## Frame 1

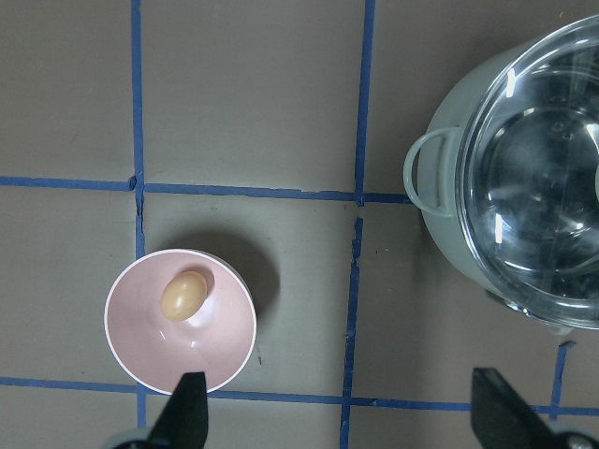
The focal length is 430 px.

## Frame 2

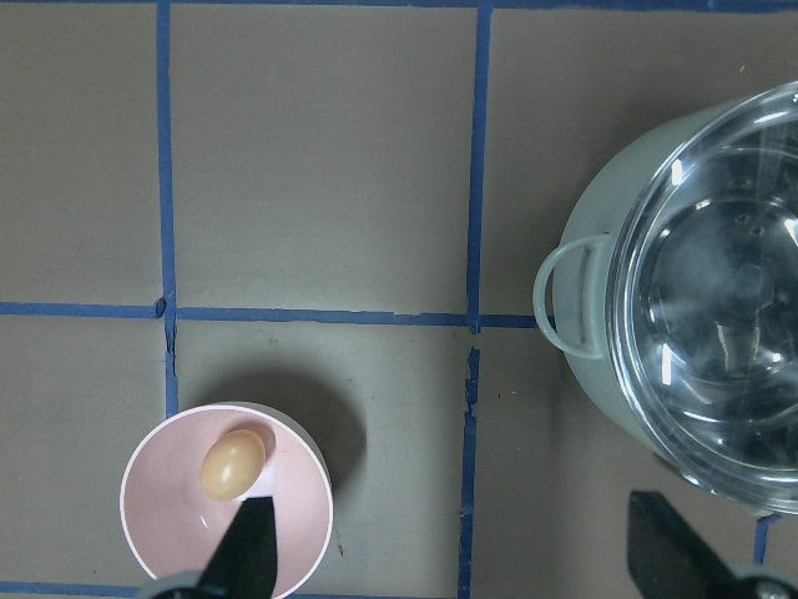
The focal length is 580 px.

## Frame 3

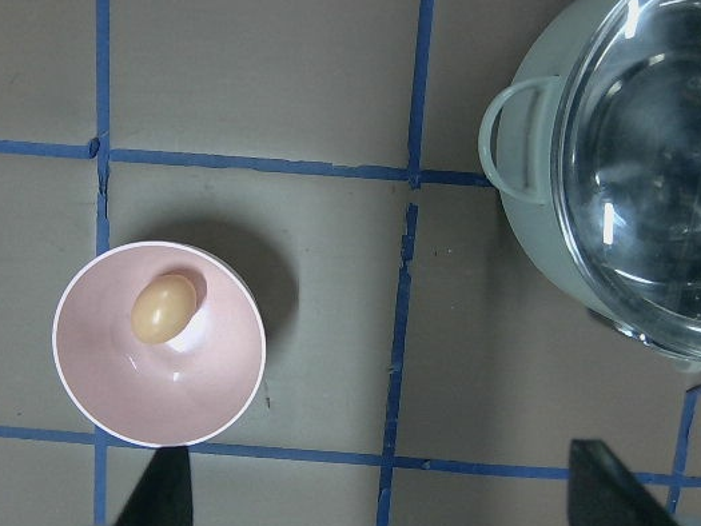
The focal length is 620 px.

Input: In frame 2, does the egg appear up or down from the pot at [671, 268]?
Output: down
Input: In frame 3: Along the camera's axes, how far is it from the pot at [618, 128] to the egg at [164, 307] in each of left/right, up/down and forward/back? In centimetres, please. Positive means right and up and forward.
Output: [-31.9, -12.6, +3.2]
